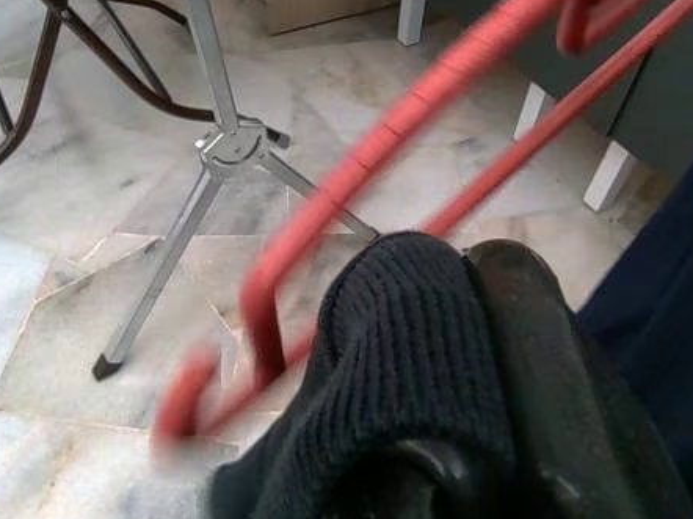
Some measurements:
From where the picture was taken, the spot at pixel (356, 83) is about 1294 millimetres away.
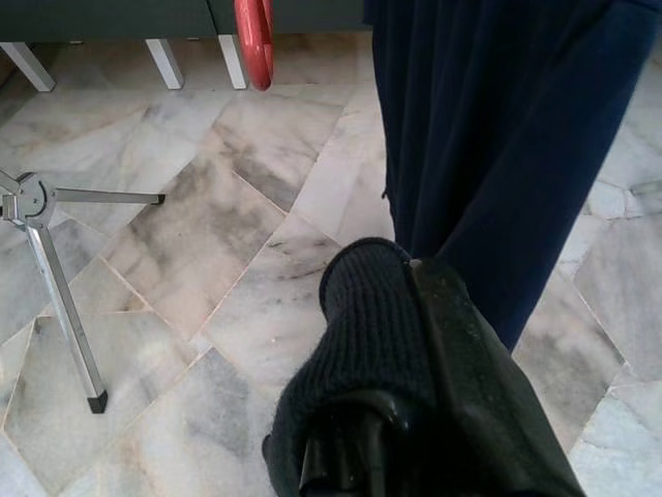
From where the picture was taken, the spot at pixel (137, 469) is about 677 millimetres away.
